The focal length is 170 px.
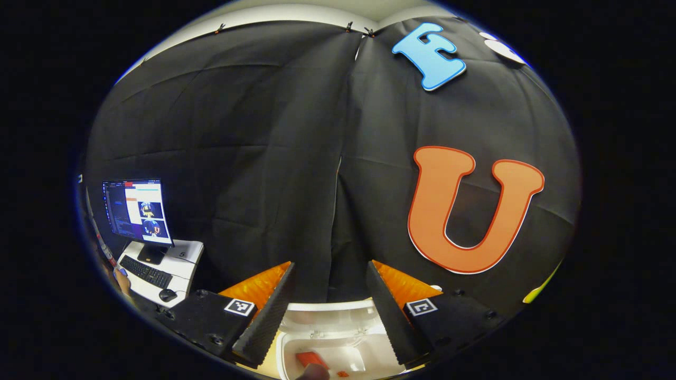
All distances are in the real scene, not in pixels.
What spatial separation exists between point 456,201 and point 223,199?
2.562 ft

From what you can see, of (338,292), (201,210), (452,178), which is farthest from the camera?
(338,292)

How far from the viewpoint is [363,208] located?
0.526 meters

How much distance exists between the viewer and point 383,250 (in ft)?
1.553

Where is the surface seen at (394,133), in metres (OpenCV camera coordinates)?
(0.160, -0.193, 0.423)

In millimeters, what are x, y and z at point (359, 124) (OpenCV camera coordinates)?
(76, -265, 516)

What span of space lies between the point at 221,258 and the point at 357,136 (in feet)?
2.930

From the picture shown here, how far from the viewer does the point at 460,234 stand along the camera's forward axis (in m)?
0.279

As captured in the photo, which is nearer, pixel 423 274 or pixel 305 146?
pixel 423 274

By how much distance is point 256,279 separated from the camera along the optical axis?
101 mm

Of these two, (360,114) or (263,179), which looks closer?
(360,114)

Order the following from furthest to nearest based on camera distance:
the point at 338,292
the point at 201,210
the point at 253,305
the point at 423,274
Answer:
the point at 338,292
the point at 201,210
the point at 423,274
the point at 253,305

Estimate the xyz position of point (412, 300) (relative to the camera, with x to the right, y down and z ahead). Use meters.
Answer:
(0.046, 0.072, 0.075)

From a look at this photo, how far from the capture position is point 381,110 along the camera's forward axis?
1.467 feet

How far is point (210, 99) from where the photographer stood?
43.3 centimetres

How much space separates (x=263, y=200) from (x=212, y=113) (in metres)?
0.466

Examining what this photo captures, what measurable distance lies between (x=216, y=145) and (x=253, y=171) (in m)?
0.203

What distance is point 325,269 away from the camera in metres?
0.704

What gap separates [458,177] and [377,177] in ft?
0.771

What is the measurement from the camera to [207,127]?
47.1cm

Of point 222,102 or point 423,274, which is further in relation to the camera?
point 222,102

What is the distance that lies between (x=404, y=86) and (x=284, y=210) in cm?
64.1

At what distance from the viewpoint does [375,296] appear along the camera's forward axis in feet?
0.345
